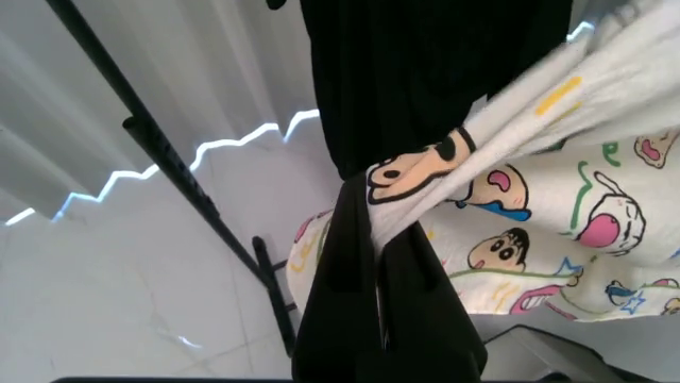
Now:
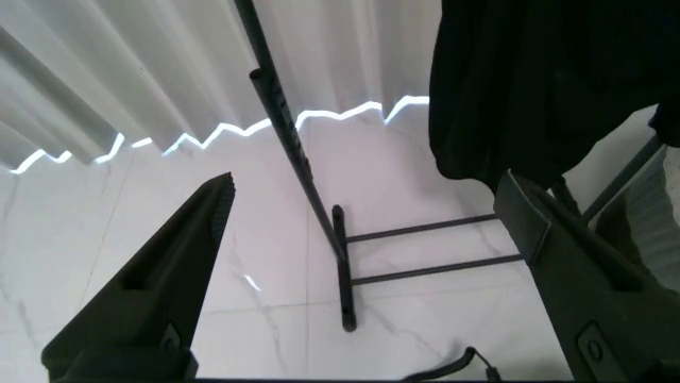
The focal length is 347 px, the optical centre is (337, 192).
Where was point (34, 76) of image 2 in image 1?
out of view
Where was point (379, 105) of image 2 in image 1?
[275, 125]
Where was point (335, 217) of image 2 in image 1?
[256, 249]
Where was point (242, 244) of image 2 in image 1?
[162, 299]
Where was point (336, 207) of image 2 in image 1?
[255, 239]
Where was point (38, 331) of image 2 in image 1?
out of view
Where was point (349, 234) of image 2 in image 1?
[274, 262]
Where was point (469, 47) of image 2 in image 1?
[337, 64]
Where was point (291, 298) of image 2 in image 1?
[228, 340]
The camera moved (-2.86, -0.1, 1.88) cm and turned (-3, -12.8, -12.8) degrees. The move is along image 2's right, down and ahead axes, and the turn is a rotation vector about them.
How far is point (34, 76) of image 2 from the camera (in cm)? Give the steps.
Same point in image 1: out of view, so can't triangulate
Depth by eye ≈ 117.9 cm
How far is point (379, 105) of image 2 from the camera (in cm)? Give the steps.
Same point in image 1: (275, 125)
Lens distortion: small
Without the rotation = (275, 125) rotated by (3, 12.8, 12.8) degrees = (371, 103)
Disparity in x = 371 - 379 = -8 px, too small to triangulate
Depth by eye ≈ 140.9 cm
